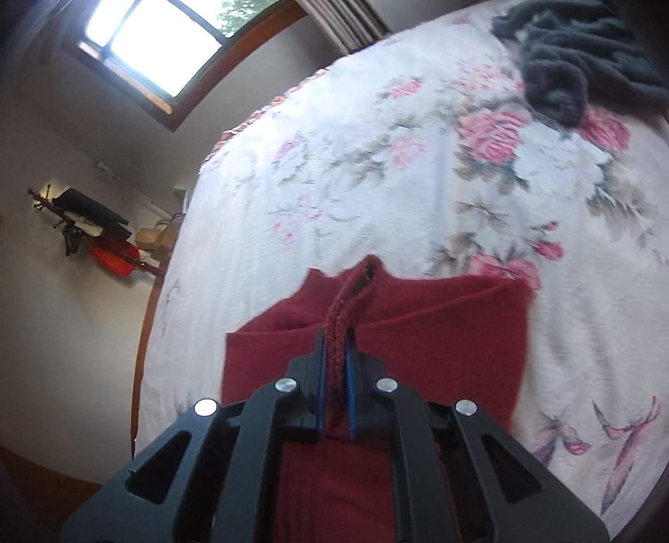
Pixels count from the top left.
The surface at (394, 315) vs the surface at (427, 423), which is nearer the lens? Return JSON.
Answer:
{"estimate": "surface at (427, 423)"}
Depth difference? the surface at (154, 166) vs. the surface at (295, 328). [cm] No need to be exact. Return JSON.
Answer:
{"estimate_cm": 146}
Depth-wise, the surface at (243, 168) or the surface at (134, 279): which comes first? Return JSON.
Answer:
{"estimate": "surface at (243, 168)"}
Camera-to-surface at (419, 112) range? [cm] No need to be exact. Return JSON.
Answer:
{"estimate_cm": 43}
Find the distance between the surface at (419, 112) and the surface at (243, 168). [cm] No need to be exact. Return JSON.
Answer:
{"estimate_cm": 65}
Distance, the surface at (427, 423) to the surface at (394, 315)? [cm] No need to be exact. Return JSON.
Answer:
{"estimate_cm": 24}
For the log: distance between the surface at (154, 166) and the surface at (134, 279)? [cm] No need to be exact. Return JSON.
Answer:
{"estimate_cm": 110}
